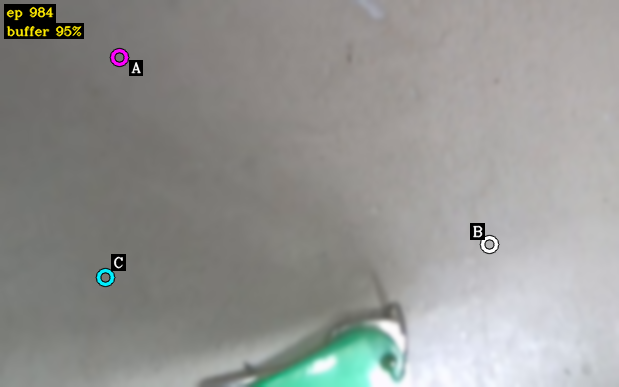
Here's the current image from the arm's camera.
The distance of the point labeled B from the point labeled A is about 9.9 centimetres.
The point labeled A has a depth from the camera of 12.4 centimetres.
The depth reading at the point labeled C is 13.3 centimetres.
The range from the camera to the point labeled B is 12.5 centimetres.
